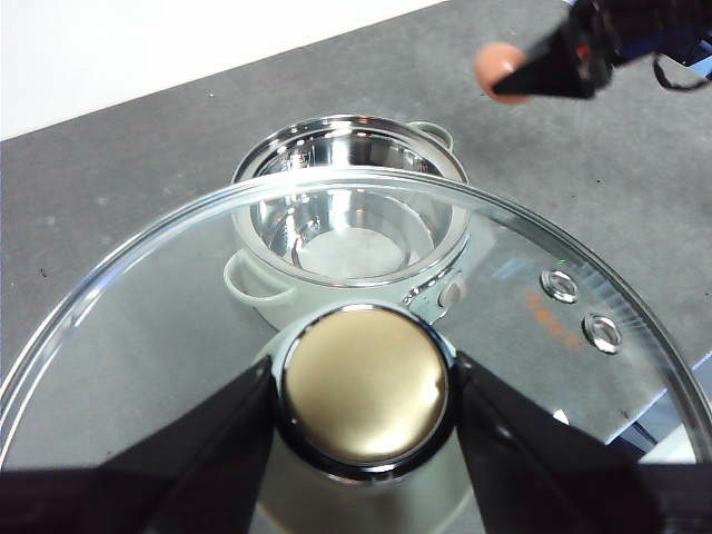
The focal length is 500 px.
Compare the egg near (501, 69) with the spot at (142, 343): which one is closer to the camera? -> I'd say the egg near (501, 69).
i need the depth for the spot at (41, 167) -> Its depth is about 69cm.
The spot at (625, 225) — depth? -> Approximately 65cm.
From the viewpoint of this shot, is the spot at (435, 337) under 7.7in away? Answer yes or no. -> Yes.
